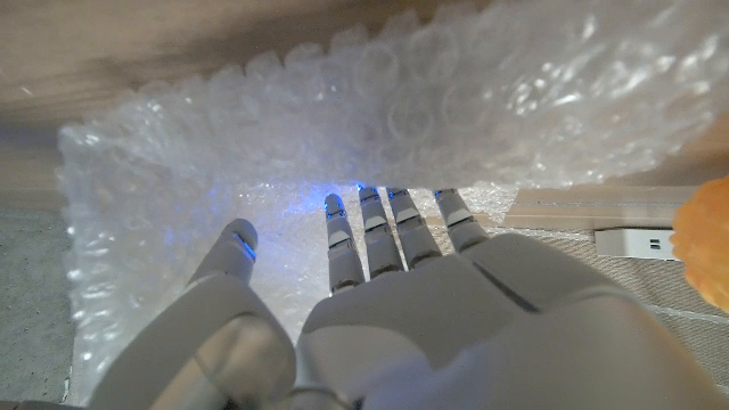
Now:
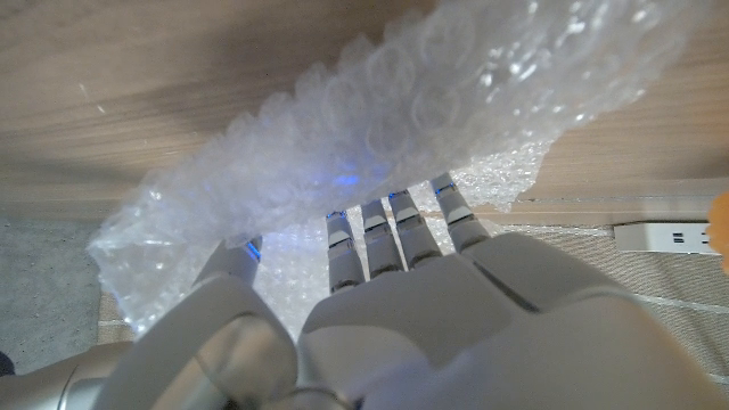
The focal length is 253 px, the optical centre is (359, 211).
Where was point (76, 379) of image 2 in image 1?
out of view
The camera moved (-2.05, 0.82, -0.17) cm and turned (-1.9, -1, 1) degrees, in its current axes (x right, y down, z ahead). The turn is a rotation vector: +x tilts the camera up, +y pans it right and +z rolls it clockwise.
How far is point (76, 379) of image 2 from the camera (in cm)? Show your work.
In image 1: out of view, so can't triangulate
Depth ≈ 14.9 cm
